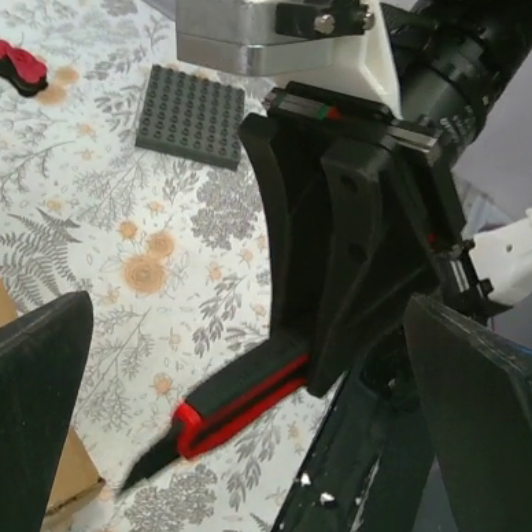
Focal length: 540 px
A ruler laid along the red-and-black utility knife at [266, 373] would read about 8.7cm.
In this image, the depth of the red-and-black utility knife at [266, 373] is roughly 22.0cm.
